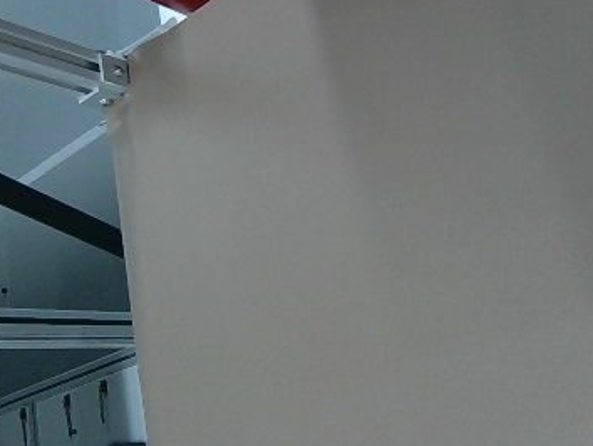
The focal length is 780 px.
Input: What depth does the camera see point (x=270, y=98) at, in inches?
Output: 21.2 in
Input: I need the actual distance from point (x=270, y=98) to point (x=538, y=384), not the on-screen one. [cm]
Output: 26.6 cm
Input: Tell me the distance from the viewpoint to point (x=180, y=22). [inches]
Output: 25.0 in
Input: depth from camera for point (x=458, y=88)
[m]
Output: 0.426 m
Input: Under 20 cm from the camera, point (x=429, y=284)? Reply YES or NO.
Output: NO
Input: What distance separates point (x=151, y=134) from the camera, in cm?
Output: 63.0 cm
